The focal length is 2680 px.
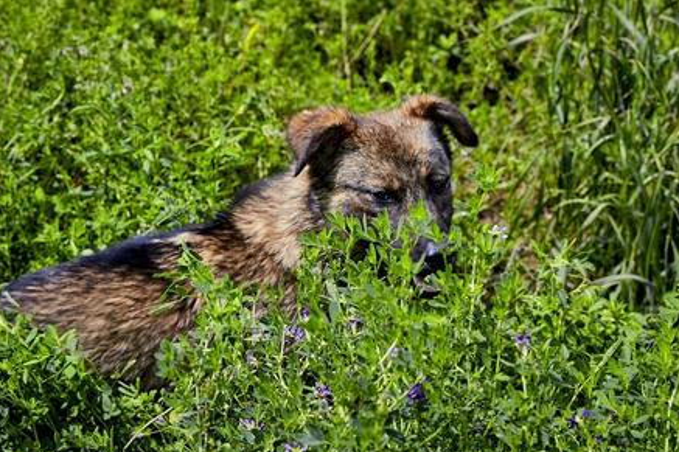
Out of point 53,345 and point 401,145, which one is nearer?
point 53,345

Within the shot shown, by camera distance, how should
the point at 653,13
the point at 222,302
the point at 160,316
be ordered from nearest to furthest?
1. the point at 222,302
2. the point at 160,316
3. the point at 653,13

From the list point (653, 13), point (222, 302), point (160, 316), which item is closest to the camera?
point (222, 302)

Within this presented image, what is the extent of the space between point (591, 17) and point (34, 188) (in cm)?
264

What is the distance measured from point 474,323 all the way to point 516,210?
514 cm

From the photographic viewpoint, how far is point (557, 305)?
26.0 ft

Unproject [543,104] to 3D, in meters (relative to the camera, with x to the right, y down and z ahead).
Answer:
(1.04, -0.62, 13.72)

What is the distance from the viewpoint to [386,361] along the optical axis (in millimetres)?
7030

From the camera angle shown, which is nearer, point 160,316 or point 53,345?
point 53,345

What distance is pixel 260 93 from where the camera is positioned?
13.3 m

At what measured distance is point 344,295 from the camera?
25.4 ft

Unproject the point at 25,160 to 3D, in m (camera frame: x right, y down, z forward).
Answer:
(-1.44, -0.30, 12.29)

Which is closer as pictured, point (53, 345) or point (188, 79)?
point (53, 345)

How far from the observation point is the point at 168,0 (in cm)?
1547

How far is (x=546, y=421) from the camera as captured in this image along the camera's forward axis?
708cm

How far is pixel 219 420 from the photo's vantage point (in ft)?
25.0

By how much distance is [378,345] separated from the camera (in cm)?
701

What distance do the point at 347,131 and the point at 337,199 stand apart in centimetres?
28

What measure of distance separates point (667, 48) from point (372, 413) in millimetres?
7061

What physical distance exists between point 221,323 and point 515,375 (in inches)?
42.9

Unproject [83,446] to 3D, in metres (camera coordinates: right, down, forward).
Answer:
(-0.73, 0.63, 7.62)

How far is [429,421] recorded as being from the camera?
23.0 ft

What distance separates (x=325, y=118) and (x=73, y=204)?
1.42 meters
